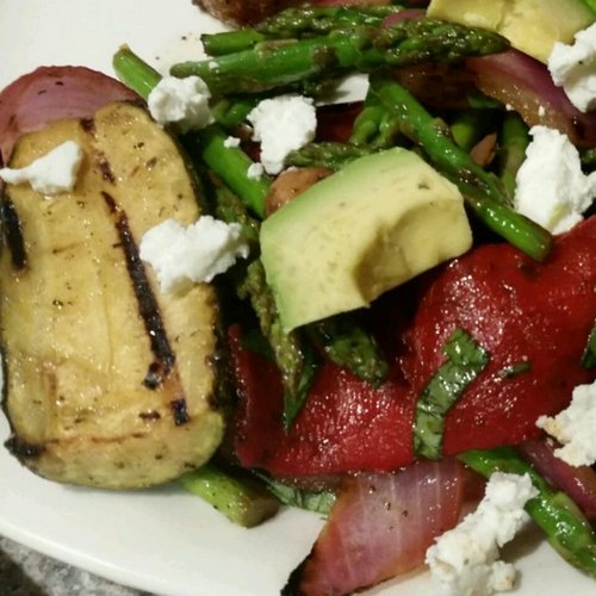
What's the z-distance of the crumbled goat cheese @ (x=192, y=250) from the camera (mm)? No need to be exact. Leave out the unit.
438

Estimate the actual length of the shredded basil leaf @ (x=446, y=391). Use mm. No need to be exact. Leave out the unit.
37

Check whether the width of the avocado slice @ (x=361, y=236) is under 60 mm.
Yes.

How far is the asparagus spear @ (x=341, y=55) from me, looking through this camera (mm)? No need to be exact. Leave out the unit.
482

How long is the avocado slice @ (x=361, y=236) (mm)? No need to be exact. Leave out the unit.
59

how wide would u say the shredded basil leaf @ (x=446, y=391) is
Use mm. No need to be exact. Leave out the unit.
10

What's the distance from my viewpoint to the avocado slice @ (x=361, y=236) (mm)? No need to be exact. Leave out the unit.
419

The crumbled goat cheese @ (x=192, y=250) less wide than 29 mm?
Yes.

